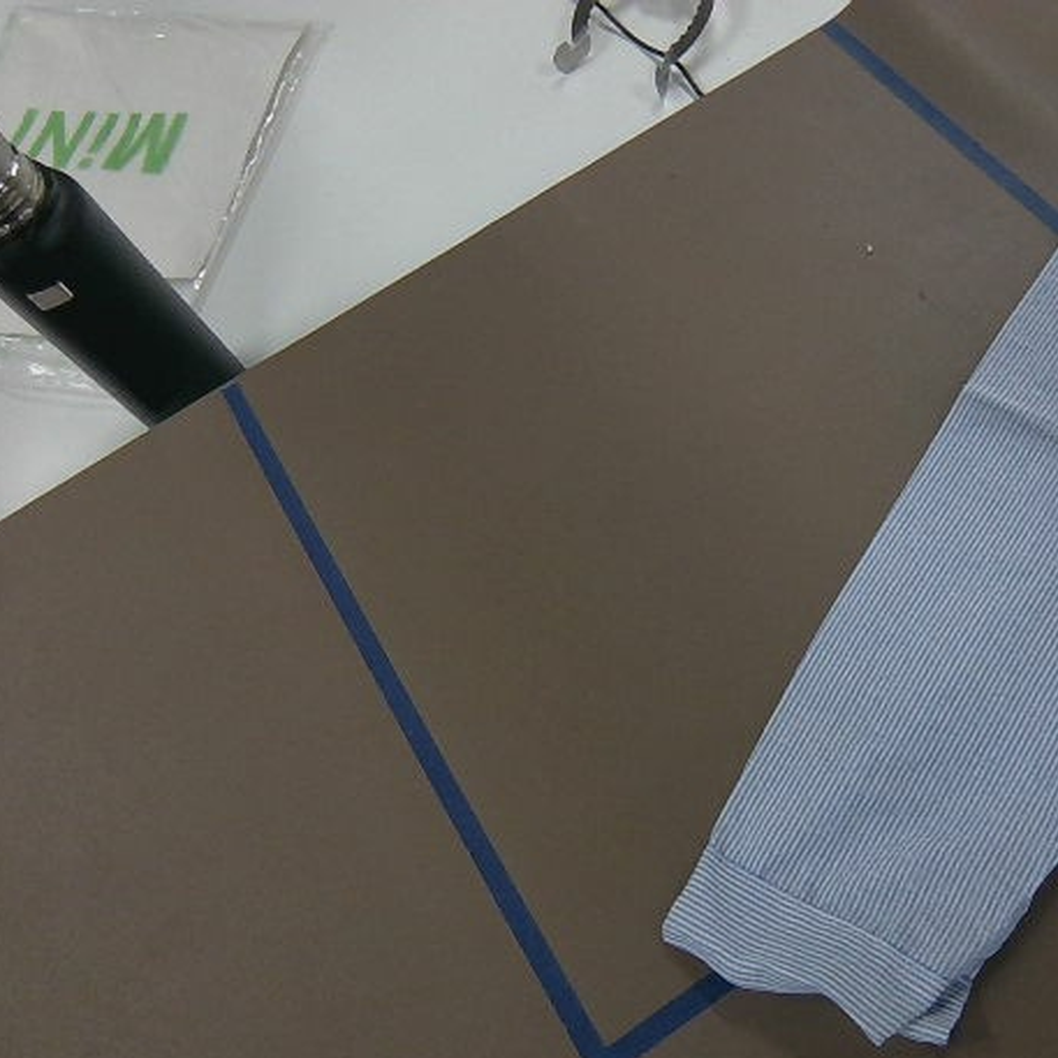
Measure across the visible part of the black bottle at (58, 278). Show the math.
Physical size ≈ 6.7 cm
Edge pixels: (21, 316), (112, 225)
Apparent size = √((112 - 21)² + (316 - 225)²) = 129 px
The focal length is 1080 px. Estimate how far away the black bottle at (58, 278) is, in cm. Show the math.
Depth = focal length × physical size / apparent size = 1080 × 6.7 / 129 = 56.1 cm
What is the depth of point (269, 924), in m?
0.458
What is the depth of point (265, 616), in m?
0.519
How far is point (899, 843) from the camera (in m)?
0.433
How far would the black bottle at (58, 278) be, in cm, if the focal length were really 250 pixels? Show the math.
Depth = focal length × physical size / apparent size = 250 × 6.7 / 129 = 13.0 cm
